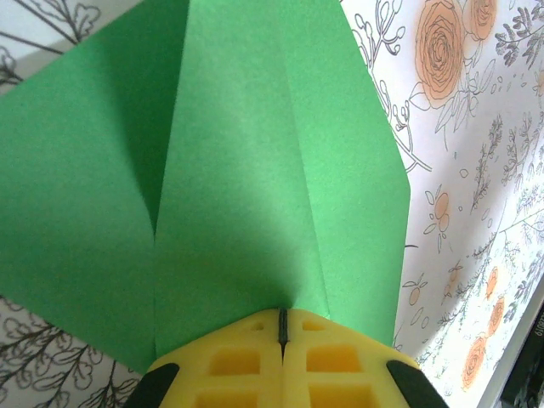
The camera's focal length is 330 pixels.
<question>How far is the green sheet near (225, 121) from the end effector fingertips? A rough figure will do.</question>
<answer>Close to 0.06 m.</answer>
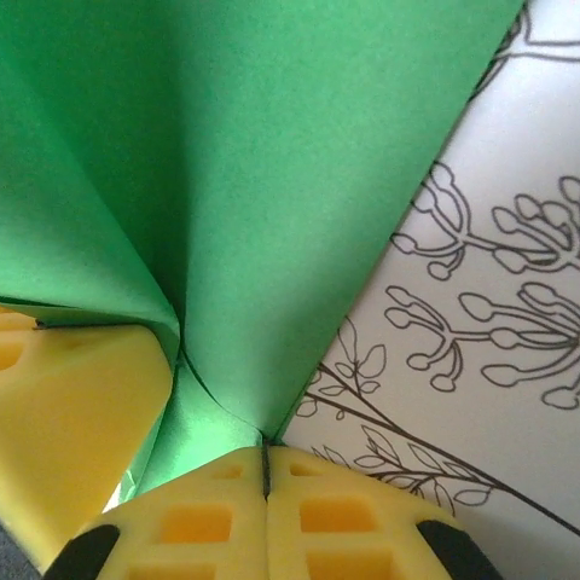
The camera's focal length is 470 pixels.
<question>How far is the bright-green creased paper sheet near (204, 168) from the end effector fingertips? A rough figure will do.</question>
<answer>Close to 0.06 m.</answer>
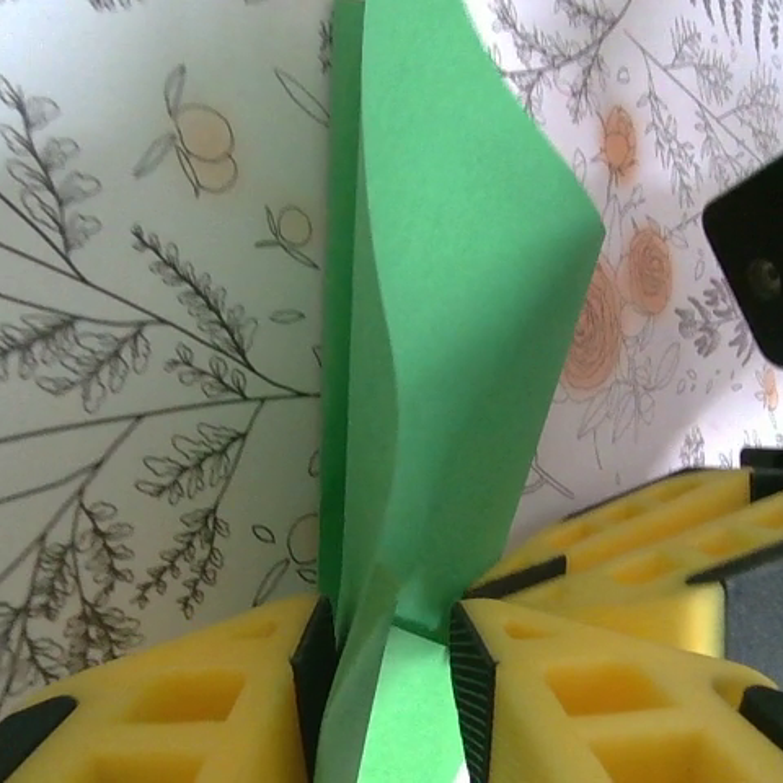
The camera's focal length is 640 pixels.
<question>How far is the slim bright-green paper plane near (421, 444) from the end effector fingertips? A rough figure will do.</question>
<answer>Close to 0.03 m.</answer>
